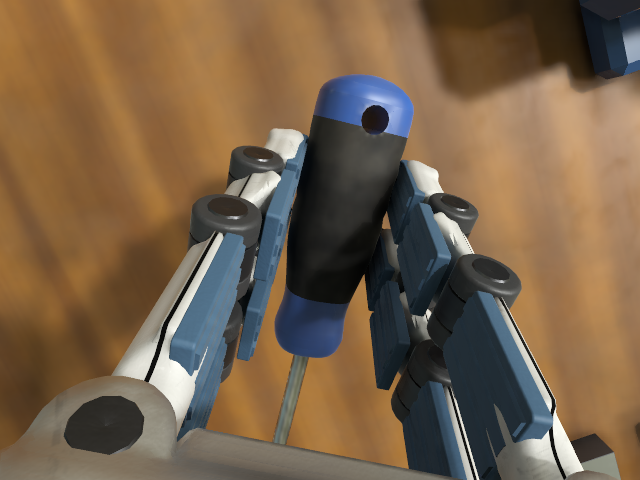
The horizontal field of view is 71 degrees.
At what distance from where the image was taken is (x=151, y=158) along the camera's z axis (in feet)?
0.871

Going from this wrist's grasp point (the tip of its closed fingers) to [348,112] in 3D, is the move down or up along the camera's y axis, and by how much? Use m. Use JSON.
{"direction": "up", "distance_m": 0.037}

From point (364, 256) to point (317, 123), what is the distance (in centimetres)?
4.7

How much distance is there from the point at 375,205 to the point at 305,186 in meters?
0.024

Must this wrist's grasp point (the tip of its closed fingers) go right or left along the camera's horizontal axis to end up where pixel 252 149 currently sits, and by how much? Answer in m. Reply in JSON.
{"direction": "left", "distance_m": 0.025}

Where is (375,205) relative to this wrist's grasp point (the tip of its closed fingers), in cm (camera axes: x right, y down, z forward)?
(1.3, -0.9, 0.0)

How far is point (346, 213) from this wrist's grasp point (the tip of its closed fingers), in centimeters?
0.7

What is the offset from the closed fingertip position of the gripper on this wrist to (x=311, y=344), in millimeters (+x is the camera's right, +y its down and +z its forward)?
(-9, 40, 13)

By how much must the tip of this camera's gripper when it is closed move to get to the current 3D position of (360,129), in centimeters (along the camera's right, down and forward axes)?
(0.7, -3.2, -1.0)

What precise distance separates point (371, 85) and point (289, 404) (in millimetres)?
123

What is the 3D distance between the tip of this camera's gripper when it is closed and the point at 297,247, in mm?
15

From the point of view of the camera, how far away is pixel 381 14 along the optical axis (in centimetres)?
25.3

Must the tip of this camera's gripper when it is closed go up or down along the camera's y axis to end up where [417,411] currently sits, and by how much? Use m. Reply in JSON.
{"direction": "down", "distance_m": 0.044}

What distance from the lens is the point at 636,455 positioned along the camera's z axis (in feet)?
1.048

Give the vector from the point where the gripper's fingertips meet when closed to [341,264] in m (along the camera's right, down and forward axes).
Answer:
(0.002, 0.011, 0.004)

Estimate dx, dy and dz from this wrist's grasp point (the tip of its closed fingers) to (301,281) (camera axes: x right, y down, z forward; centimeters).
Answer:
(-1.2, 1.7, 0.7)

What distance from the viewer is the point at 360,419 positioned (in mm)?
306

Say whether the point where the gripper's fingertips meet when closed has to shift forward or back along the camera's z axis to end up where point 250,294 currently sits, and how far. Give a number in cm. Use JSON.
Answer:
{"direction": "back", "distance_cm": 1.9}

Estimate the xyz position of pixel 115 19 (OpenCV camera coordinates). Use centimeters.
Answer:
(-11.4, -12.3, 24.9)

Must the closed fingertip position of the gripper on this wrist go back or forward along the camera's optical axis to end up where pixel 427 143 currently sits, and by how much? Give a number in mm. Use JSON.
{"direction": "forward", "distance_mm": 120}
